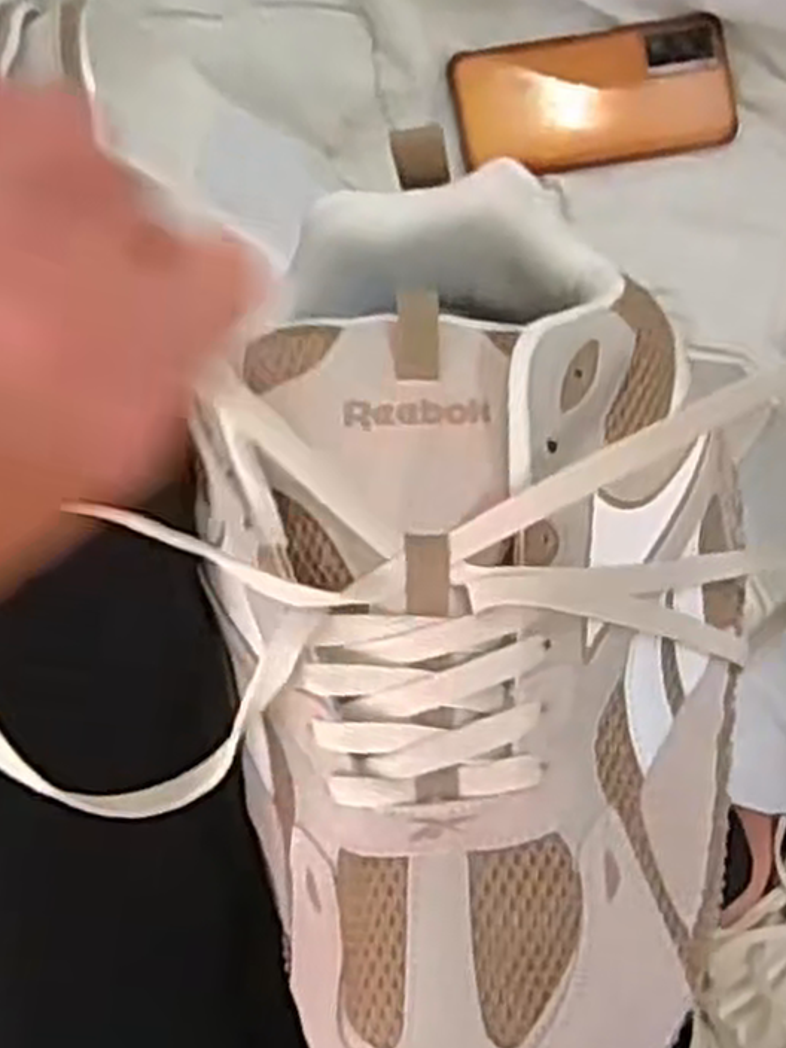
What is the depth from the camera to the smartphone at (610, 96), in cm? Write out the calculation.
Edge pixels: (453, 123), (732, 75)
Actual span parallel to the image plane ≈ 16.8 cm
Apparent span = sqrt((732 - 453)^2 + (123 - 75)^2) = 283 px
Focal length ≈ 1160 px
Depth = focal length * actual span / apparent span = 1160 * 16.8 / 283 = 68.9 cm
